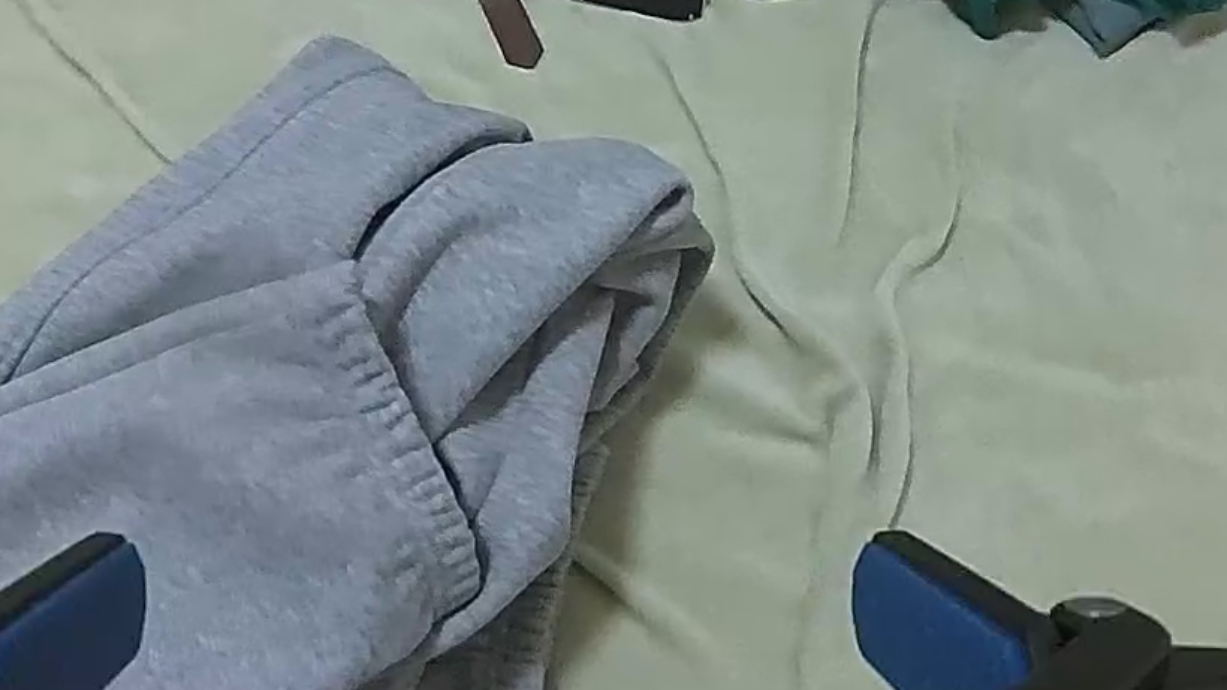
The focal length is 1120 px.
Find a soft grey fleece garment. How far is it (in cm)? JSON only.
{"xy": [332, 371], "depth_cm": 40.8}
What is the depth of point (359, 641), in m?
0.371
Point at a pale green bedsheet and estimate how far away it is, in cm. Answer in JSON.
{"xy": [1130, 324], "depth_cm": 58.7}
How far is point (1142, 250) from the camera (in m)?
0.611
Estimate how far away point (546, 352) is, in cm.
46.6
